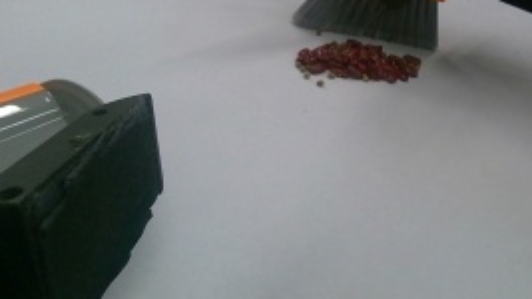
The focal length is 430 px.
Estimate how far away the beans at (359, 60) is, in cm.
39.5
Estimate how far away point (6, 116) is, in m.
0.23
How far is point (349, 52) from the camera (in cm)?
38.2
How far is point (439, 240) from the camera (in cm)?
23.6
